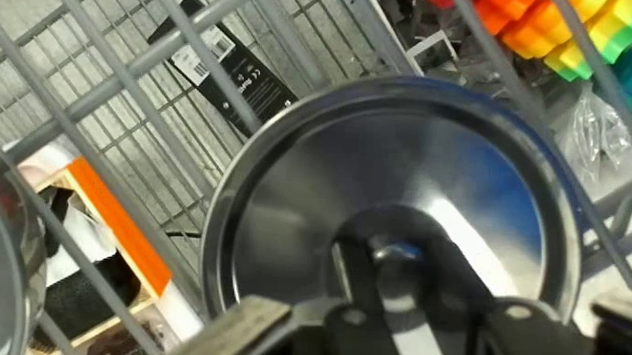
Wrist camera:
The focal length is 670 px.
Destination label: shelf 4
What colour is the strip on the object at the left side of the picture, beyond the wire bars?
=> The strip is orange.
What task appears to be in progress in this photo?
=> Handling a round metal lid
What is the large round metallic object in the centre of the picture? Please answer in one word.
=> Lid
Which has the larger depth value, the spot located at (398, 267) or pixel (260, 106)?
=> pixel (260, 106)
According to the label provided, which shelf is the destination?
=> Shelf 4
